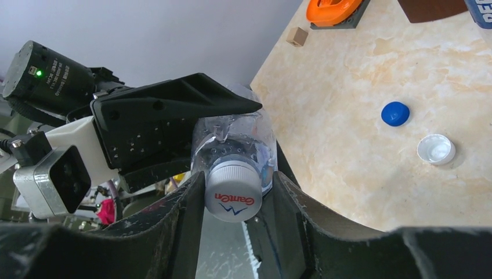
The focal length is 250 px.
- In the approach direction, what's the distance between the fingertips and the dark blue cap near column 394, row 113 (millimetres)? Write numbers in words.
- One hundred forty-five millimetres.
- Along the gripper's forward direction, how far do the fingertips have left to the white cap near column 437, row 149 (millimetres)? Write numbers in words.
- Eighty-one millimetres.
- How much do the fingers need to go left or right to get in line with the white cap near column 437, row 149 (millimetres)? Write numbers in words.
- Right: two hundred six millimetres.
- Can you see if the dark blue cap near column 394, row 113 is left of the fingertips? Write 1 for yes and 0 for no.
- 0
